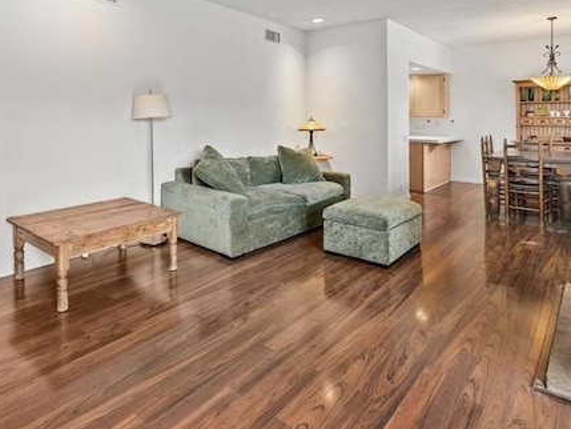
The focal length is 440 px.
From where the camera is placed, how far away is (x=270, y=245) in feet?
15.2

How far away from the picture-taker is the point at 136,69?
4.35 metres

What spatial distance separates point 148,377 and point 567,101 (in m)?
8.60

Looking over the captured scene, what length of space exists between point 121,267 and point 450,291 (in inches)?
107

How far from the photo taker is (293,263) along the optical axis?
13.5 ft

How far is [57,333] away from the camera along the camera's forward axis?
263 centimetres

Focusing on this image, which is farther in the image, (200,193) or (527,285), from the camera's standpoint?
(200,193)

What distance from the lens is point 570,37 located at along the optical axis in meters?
8.08

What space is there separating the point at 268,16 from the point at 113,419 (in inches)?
212

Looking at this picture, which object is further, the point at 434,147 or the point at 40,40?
the point at 434,147

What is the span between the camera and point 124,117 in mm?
4302

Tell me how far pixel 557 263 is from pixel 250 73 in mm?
4035

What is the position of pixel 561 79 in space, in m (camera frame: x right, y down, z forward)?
(4.19, -2.10, 7.27)

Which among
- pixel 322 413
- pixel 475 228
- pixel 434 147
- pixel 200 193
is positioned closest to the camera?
pixel 322 413

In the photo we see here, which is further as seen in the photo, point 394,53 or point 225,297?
point 394,53

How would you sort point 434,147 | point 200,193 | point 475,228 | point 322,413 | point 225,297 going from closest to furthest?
point 322,413
point 225,297
point 200,193
point 475,228
point 434,147

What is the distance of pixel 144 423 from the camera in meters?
1.92

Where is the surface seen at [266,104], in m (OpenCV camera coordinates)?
(-0.28, -1.58, 6.27)

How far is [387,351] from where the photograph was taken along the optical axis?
8.64ft

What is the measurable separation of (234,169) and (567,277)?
10.8 feet

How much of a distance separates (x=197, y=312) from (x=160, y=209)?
3.88 ft

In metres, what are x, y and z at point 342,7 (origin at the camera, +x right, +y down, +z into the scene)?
(0.70, -2.60, 5.52)

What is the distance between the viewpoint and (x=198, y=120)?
520 cm
